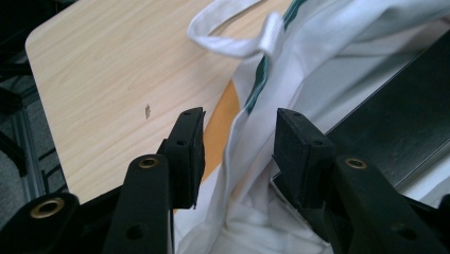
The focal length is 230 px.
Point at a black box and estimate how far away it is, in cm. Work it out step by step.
Pixel: (392, 138)
Edges: (386, 83), (441, 147)
Span in the image = √((441 − 386)² + (147 − 83)²) = 84 px
Physical span ≈ 4.9 cm
Distance = focal length × physical span / span in the image = 230 × 4.9 / 84 = 13.4 cm
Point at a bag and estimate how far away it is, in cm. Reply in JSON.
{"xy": [318, 58], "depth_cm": 17.7}
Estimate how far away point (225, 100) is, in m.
0.231
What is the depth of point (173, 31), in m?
0.274
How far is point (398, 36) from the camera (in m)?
0.207
